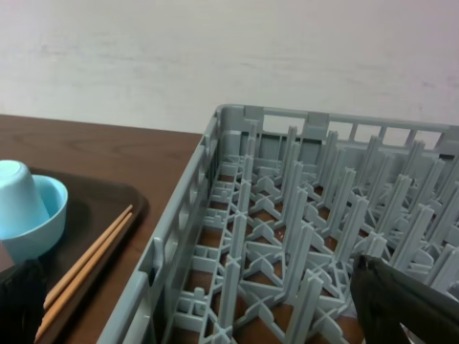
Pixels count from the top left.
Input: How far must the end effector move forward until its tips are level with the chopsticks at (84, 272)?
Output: 15.1 centimetres.
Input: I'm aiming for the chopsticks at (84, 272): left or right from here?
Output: Left.
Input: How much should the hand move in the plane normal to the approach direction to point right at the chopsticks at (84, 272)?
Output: Left by 10.1 centimetres, down by 13.6 centimetres.
